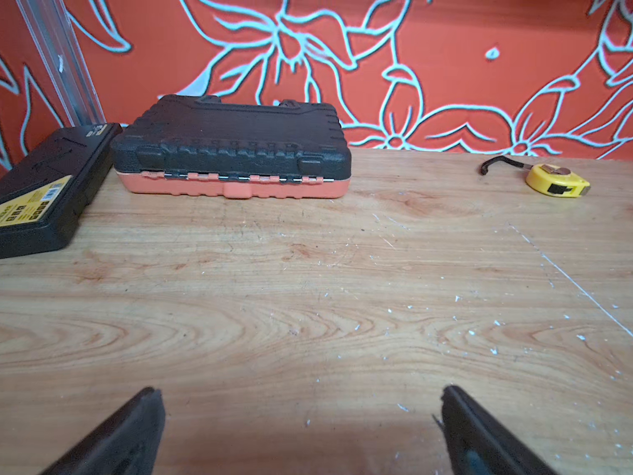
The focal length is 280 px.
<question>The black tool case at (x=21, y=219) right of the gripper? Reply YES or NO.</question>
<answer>NO</answer>
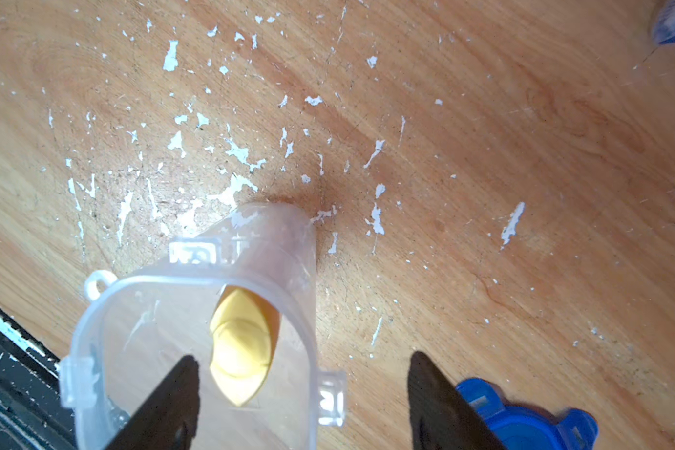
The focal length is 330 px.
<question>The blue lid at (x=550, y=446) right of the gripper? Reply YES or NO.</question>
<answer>YES</answer>
